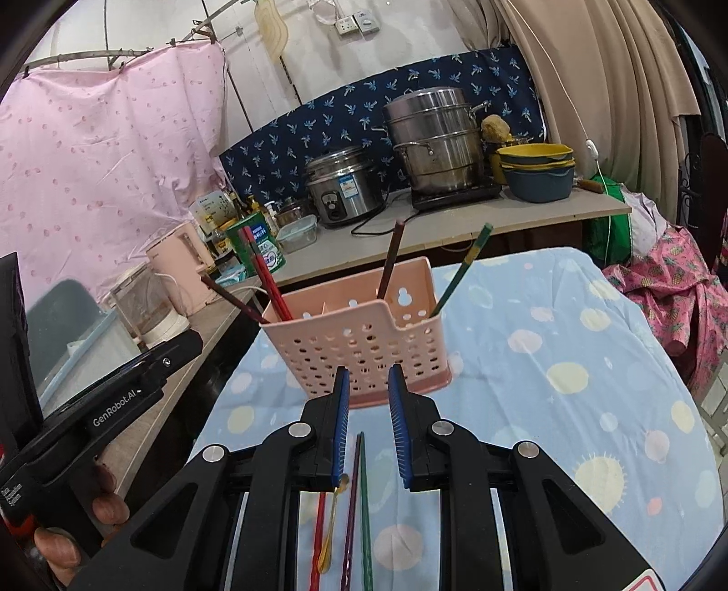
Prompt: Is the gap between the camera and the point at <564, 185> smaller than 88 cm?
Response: Yes

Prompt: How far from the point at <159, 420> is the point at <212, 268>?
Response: The vector from the point at <212, 268> to the point at <159, 420> has a length of 70.0 cm.

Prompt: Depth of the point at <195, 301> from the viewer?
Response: The distance from the camera to the point at <195, 301> comes out to 71.0 cm.

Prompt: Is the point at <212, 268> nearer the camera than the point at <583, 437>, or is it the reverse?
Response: Out of the point at <212, 268> and the point at <583, 437>, closest to the camera is the point at <583, 437>.

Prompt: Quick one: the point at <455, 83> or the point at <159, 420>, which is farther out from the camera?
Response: Checking the point at <159, 420> against the point at <455, 83>, the farther from the camera turns out to be the point at <455, 83>.

